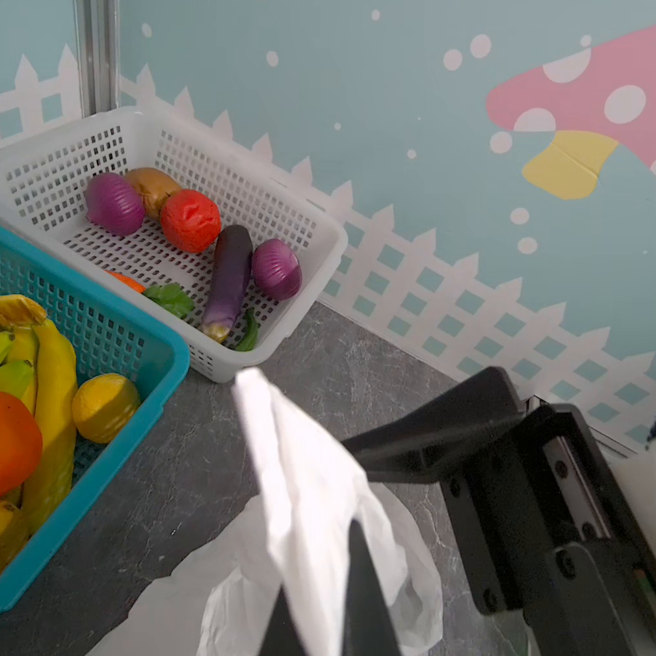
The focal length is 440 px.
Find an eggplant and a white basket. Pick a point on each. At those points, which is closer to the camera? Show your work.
Eggplant: at (231, 259), depth ≈ 55.0 cm
White basket: at (28, 184), depth ≈ 48.3 cm
Compare the depths: 48.3 < 55.0
Closer: white basket
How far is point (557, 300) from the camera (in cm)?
53.8
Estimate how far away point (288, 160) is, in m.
0.566
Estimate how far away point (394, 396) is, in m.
0.562
